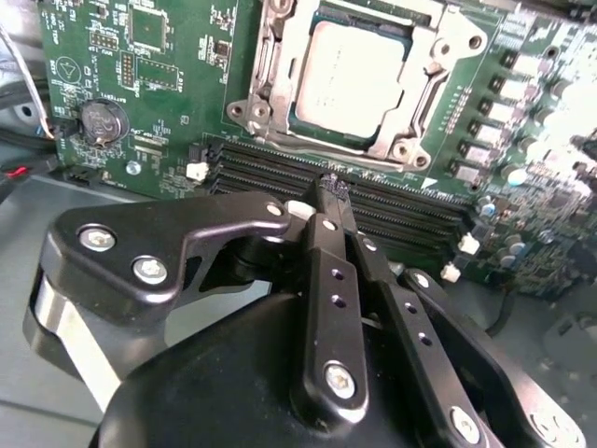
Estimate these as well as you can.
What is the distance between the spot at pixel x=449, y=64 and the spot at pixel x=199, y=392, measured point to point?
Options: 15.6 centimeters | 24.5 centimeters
15.6 centimeters
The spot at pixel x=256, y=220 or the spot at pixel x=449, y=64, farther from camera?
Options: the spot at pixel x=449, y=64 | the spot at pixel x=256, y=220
the spot at pixel x=449, y=64
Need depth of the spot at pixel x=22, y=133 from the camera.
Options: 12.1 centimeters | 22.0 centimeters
22.0 centimeters
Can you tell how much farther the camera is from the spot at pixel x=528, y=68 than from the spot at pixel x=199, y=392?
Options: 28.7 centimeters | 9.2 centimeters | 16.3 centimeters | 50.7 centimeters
9.2 centimeters
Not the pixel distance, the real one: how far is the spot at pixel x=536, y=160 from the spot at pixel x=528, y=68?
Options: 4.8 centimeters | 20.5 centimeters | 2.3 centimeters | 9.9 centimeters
4.8 centimeters
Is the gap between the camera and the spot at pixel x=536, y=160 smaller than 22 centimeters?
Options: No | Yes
Yes
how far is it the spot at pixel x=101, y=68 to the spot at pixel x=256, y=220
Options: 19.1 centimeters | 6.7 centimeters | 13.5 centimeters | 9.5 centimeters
13.5 centimeters
